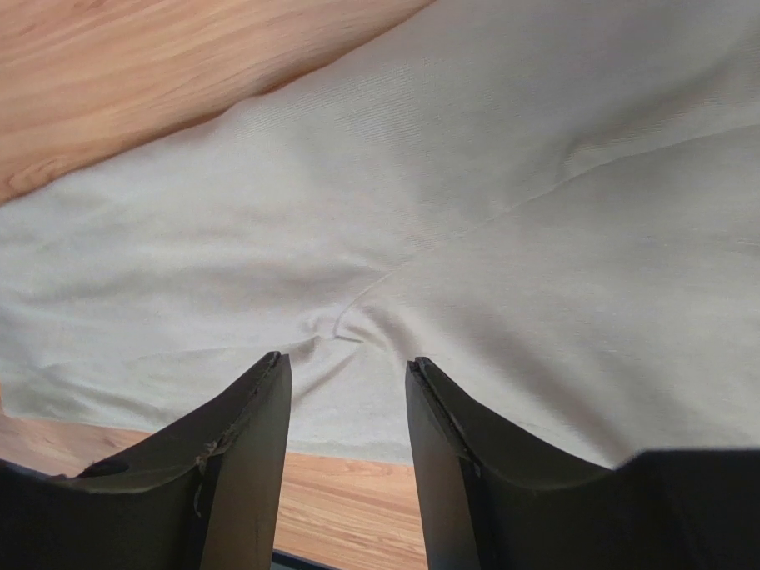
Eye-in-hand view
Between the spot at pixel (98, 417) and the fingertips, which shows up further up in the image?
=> the fingertips
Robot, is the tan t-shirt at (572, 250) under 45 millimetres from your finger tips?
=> no
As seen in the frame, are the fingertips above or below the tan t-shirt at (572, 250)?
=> below
